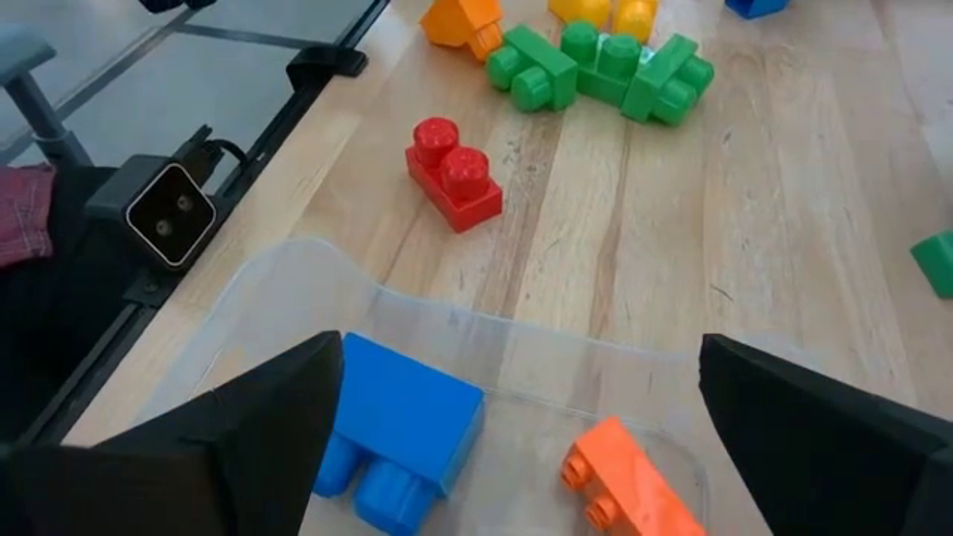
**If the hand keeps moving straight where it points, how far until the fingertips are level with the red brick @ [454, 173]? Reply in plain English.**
The red brick @ [454, 173] is 6.5 inches ahead.

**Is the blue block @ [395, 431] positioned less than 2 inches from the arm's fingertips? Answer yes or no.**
No.

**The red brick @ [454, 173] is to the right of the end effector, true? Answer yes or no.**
No.

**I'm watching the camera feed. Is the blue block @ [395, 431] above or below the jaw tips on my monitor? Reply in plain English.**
In the photo, the blue block @ [395, 431] is below the jaw tips.

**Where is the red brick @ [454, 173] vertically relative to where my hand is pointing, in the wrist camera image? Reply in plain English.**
Just 0.5 inches up.

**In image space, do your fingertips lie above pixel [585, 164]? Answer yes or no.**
No.

